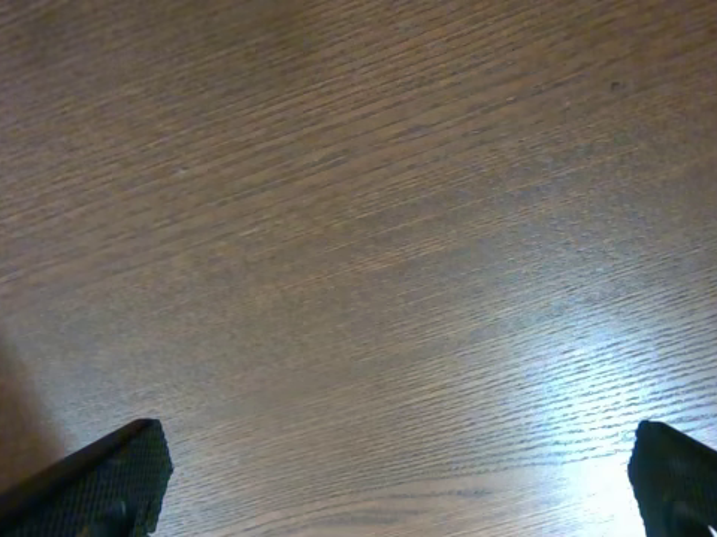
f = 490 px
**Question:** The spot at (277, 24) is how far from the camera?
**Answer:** About 19.0 centimetres from the camera.

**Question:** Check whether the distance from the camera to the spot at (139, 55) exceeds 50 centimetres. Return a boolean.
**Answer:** false

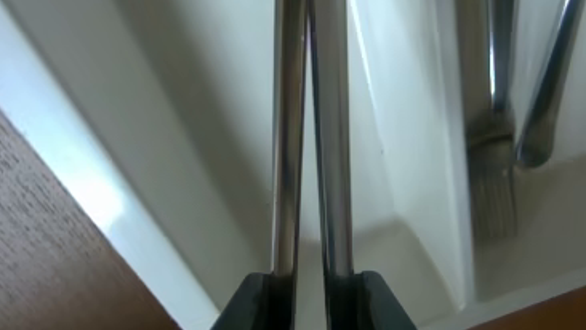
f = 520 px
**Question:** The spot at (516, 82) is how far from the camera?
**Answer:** About 21.8 centimetres from the camera.

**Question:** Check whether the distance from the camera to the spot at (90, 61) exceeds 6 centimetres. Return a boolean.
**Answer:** true

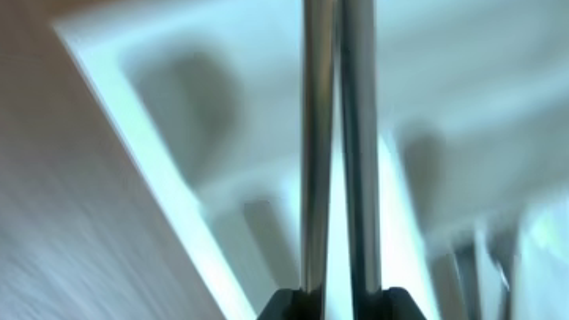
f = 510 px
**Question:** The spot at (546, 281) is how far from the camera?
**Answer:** About 36.9 centimetres from the camera.

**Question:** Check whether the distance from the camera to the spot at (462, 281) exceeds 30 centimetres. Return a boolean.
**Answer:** true

